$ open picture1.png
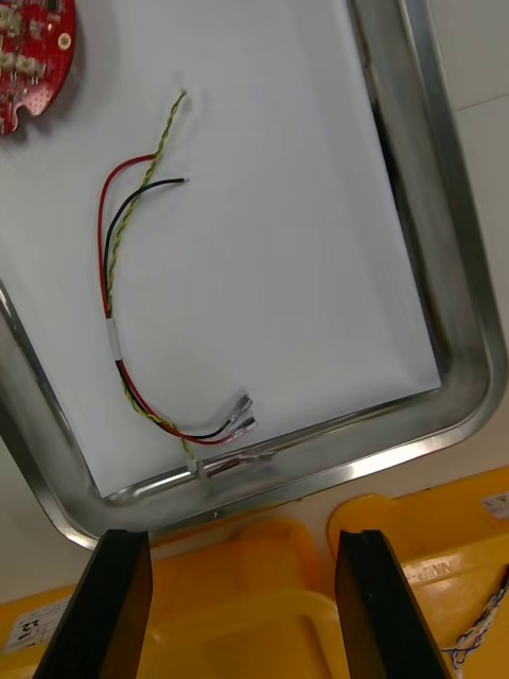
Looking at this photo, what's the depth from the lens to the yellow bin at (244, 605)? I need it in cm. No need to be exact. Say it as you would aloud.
twenty centimetres
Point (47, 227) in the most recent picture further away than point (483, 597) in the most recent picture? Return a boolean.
false
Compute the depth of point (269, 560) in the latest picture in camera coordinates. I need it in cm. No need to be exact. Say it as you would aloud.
twenty-three centimetres
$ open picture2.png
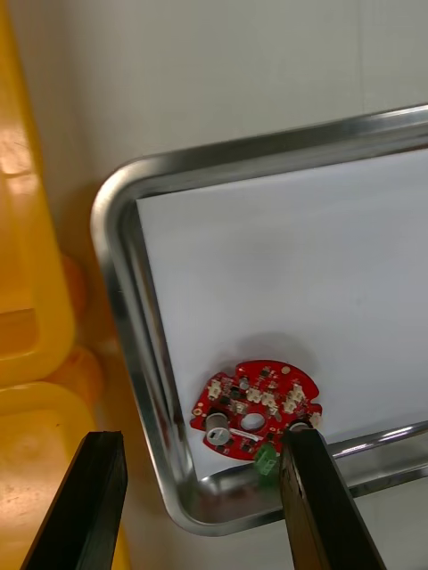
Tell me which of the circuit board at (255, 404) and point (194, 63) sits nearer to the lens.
point (194, 63)
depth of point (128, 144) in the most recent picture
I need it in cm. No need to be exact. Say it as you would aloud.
twenty-one centimetres
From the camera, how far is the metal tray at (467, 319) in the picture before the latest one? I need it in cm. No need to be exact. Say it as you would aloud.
twenty-one centimetres
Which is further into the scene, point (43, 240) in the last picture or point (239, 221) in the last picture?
point (239, 221) in the last picture
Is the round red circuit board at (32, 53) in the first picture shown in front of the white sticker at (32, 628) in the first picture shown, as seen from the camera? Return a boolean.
true
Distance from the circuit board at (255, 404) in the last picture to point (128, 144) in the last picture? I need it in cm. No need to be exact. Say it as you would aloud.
nineteen centimetres
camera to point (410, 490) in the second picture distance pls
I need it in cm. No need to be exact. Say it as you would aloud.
thirty centimetres
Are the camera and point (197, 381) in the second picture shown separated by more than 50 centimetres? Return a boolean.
false
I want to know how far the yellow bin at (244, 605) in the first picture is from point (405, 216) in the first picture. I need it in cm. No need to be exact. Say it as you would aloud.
twenty-one centimetres
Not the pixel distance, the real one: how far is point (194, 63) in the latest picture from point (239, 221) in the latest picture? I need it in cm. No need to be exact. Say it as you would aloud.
ten centimetres
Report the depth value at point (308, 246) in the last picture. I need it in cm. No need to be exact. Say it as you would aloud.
twenty-four centimetres
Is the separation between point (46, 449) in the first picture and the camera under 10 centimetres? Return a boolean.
false
